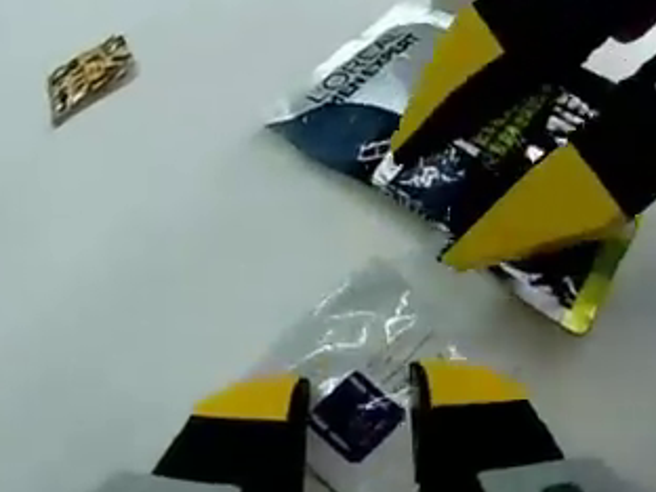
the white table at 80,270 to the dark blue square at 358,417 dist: 128 mm
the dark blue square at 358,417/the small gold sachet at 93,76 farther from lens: The small gold sachet
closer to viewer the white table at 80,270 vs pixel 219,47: The white table at 80,270
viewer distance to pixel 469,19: 103 mm
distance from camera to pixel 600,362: 122 mm
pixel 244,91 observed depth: 208 mm
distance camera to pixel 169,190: 185 mm
